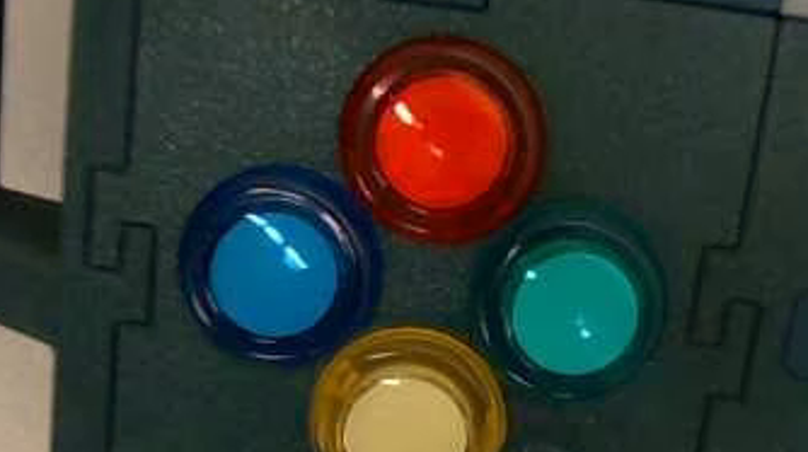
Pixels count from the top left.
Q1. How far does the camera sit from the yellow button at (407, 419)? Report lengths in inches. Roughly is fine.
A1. The depth is 6 in.

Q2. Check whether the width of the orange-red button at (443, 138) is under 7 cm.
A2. Yes

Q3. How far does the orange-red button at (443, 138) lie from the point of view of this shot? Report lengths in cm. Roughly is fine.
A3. About 15 cm.

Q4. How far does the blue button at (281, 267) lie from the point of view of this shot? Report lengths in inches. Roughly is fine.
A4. Close to 6 in.

